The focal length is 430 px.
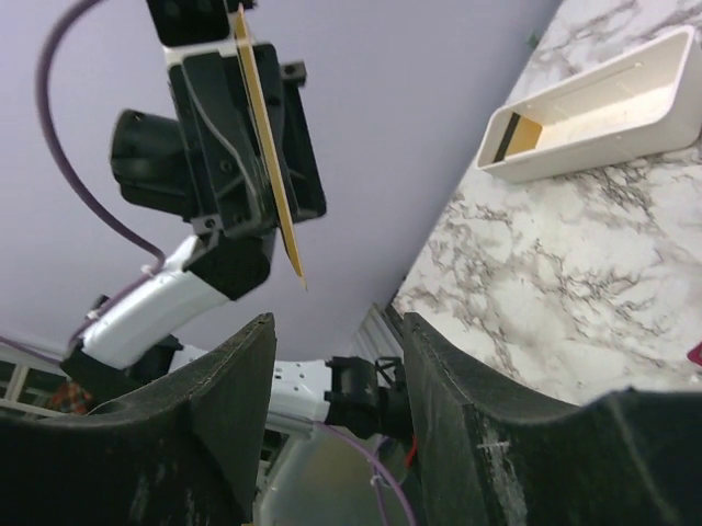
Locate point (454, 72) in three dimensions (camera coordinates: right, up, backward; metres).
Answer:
(0.174, 0.337, -0.744)

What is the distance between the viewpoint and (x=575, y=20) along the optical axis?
2.086ft

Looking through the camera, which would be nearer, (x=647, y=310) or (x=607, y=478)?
(x=607, y=478)

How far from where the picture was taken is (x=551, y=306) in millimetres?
475

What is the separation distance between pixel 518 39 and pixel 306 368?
0.664 m

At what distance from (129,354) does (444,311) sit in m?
0.422

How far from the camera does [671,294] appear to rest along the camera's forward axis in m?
0.366

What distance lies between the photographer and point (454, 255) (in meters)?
0.680

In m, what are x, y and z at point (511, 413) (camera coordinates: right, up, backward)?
(0.023, -0.022, -0.064)

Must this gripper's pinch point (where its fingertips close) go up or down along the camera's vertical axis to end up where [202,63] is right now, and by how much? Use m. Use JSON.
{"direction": "up", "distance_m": 0.129}

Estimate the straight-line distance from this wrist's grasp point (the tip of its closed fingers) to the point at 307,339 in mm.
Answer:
729

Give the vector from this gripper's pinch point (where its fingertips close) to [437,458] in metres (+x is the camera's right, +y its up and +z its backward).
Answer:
(0.022, -0.019, 0.063)

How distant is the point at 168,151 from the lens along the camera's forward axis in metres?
0.298

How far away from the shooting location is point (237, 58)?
235 mm

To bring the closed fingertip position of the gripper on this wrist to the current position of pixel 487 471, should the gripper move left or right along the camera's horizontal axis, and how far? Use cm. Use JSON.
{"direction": "right", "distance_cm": 2.3}

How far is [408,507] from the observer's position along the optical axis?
54.3 cm

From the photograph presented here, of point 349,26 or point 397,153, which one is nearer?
point 349,26

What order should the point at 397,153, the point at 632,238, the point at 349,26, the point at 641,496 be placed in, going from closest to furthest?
the point at 641,496, the point at 632,238, the point at 349,26, the point at 397,153

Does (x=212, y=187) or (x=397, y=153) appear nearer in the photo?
(x=212, y=187)

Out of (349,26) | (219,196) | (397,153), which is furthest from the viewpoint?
(397,153)

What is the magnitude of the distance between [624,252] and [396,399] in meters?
0.324

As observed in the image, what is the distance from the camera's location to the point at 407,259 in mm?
843

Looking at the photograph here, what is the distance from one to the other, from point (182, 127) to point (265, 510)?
94.5 centimetres

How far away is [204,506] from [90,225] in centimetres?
72.5

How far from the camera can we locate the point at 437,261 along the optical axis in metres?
0.719

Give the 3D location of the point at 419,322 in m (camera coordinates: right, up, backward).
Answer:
(0.020, -0.017, -0.131)

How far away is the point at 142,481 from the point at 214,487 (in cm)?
3.0
